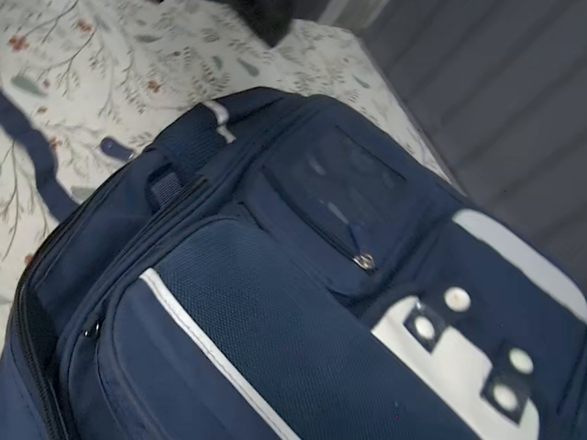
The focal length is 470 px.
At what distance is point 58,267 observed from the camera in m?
0.236

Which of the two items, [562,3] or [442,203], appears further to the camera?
[562,3]

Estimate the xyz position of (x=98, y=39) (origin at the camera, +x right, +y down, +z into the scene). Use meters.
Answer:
(-0.192, -0.169, 0.437)

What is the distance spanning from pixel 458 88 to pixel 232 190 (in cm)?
41.3

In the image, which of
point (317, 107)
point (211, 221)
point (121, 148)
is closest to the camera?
point (211, 221)

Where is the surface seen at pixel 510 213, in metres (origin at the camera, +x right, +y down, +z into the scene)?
(0.224, -0.006, 0.613)

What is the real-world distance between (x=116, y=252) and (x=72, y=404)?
9.2cm

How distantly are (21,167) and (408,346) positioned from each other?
0.286m

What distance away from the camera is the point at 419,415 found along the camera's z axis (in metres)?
0.288

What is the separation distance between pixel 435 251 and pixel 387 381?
14.0cm

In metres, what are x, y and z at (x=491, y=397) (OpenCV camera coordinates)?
(0.114, 0.103, 0.337)

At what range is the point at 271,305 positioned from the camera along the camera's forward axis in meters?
0.274

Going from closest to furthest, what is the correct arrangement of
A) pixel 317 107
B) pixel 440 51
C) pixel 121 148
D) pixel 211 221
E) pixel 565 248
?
pixel 211 221, pixel 121 148, pixel 317 107, pixel 565 248, pixel 440 51

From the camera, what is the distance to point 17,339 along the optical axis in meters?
0.198

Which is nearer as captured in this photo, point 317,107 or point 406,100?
point 317,107

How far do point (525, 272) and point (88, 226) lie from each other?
0.328 meters

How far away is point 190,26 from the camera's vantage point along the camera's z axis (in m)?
0.538

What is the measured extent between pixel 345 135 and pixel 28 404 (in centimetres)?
31.9

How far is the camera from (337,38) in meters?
0.719

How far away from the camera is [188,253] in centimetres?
26.9

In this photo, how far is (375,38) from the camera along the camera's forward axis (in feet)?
2.451

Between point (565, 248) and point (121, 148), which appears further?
point (565, 248)

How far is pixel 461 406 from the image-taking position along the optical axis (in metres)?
0.319
